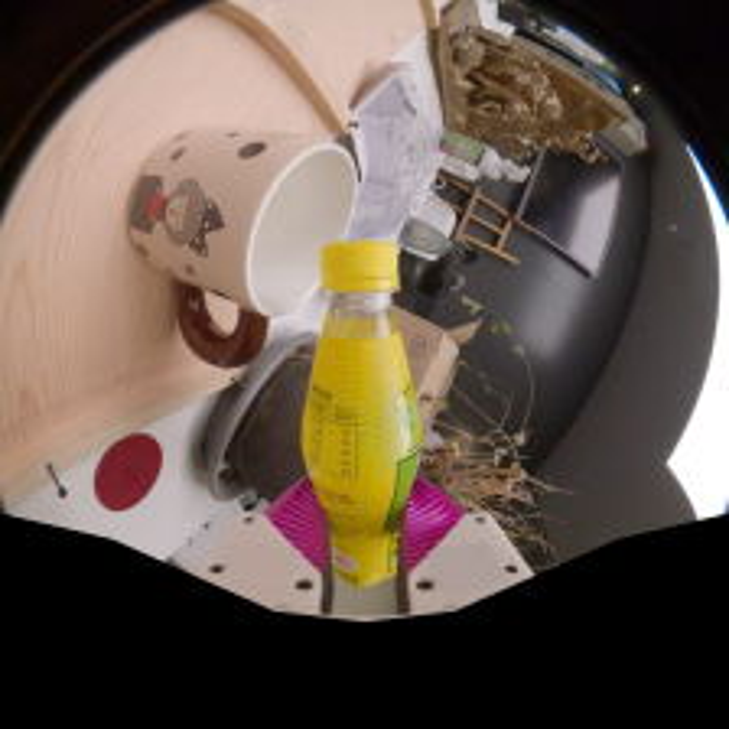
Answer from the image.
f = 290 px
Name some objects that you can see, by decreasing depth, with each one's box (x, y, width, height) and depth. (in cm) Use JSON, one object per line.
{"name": "wooden stool", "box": [439, 172, 82, 92], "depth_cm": 187.5}
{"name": "cardboard box", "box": [394, 306, 65, 127], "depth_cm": 62.5}
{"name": "white mug", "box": [127, 127, 231, 241], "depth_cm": 7.7}

